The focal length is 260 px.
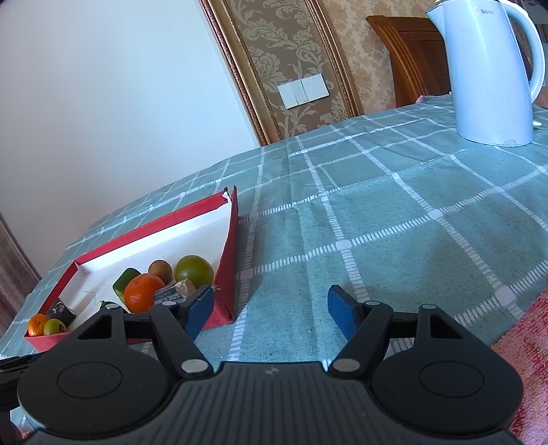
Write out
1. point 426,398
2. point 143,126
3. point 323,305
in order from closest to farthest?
point 426,398, point 323,305, point 143,126

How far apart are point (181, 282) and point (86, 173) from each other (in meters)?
0.92

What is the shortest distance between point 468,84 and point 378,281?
327 millimetres

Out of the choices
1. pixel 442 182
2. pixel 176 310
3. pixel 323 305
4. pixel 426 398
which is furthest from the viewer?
pixel 442 182

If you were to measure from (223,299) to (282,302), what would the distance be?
4.3cm

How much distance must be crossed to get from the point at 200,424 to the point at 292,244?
0.20 meters

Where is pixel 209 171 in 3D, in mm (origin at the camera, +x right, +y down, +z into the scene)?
(-160, -128, 624)

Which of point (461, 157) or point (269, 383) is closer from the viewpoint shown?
point (269, 383)

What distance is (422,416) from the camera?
34 millimetres

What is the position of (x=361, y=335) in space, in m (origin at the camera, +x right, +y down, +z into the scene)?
(0.027, 0.034, 0.069)

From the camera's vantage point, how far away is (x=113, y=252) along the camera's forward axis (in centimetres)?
34.5

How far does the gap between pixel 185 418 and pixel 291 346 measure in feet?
0.39

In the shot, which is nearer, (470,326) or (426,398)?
(426,398)

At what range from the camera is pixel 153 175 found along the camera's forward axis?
0.87m

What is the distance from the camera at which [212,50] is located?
0.76 m

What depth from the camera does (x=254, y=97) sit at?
774 millimetres

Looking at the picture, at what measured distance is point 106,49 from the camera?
2.093ft

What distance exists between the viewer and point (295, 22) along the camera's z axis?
0.70 meters

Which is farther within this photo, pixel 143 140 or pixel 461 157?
pixel 143 140

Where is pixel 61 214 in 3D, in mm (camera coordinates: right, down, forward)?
(-883, -38, 808)

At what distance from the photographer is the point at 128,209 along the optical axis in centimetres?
65.6

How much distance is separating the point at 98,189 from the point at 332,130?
85.6cm

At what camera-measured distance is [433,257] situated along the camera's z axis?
0.527ft
